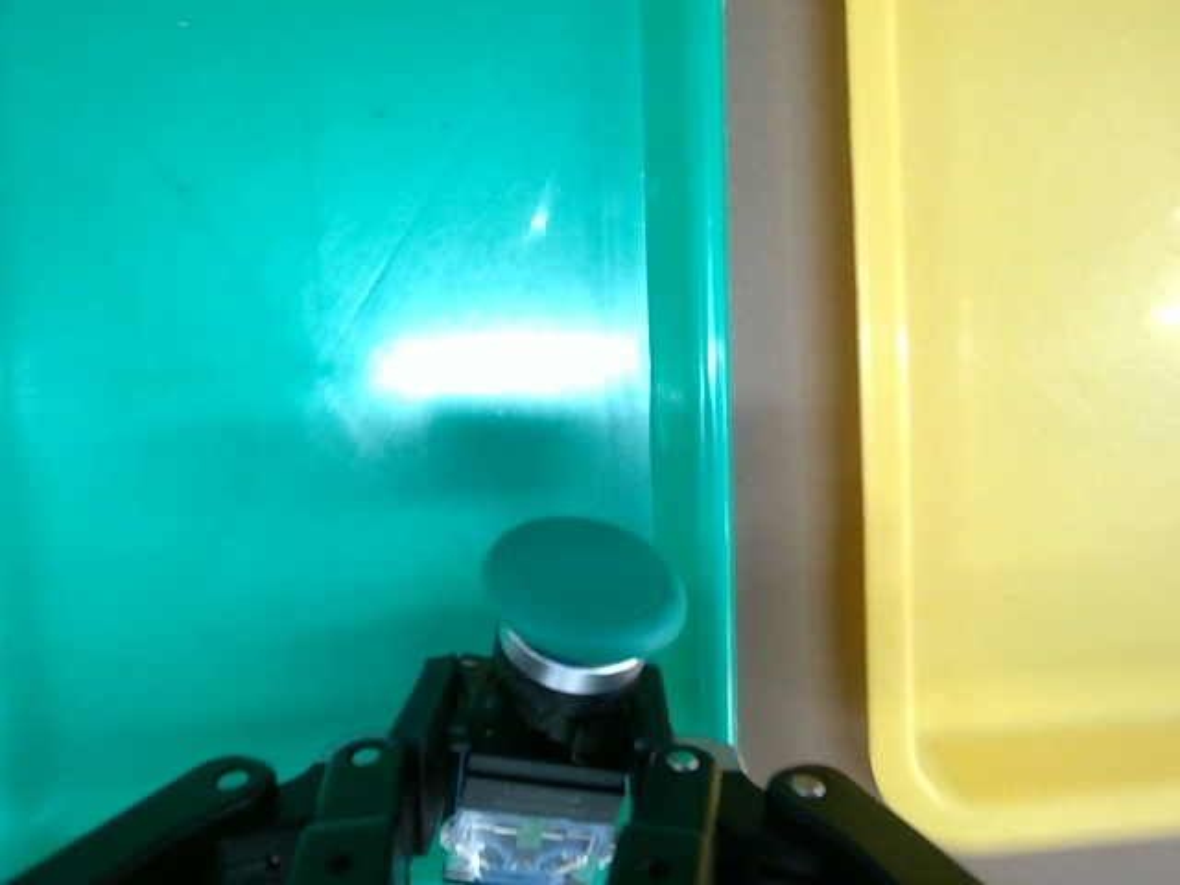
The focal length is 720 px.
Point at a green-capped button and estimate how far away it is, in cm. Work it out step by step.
Location: (581, 600)
Opposite edges: (487, 591), (684, 591)
Size in the image = 684 - 487 = 197 px
True size ≈ 3.7 cm
Depth = focal length × true size / size in the image = 720 × 3.7 / 197 = 13.5 cm
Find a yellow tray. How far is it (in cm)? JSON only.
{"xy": [1033, 367], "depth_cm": 24.7}
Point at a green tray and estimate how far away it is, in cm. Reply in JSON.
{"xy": [277, 277], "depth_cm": 22.5}
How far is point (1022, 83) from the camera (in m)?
0.240
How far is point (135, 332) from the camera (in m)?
0.223
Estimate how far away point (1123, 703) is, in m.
0.260
